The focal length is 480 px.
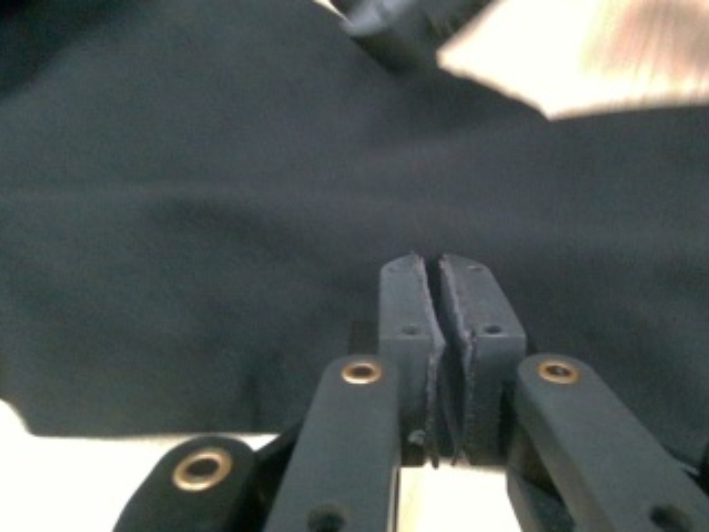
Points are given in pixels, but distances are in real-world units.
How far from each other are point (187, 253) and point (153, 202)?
0.02m

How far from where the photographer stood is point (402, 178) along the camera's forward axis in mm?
139

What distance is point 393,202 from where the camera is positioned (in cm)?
13.3

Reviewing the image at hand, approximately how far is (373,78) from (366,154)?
33mm

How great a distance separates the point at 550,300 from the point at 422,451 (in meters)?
0.07

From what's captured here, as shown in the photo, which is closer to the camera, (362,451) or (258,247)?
(362,451)

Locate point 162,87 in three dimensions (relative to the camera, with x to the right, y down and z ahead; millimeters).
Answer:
(-62, -58, 158)

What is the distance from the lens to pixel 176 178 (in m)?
0.14

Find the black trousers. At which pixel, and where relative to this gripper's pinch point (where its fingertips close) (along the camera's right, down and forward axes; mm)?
(247, 222), offset (-45, -18, 17)

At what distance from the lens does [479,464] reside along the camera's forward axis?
77mm

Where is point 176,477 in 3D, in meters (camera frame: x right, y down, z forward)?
(-0.021, 0.025, 0.057)

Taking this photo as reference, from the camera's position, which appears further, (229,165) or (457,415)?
(229,165)

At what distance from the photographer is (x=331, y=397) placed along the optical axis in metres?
0.07

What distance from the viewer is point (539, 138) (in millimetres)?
150

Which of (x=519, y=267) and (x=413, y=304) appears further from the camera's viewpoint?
(x=519, y=267)

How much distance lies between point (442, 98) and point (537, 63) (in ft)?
0.13

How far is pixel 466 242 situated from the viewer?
0.13 meters

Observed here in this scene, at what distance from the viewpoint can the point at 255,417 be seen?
112 millimetres
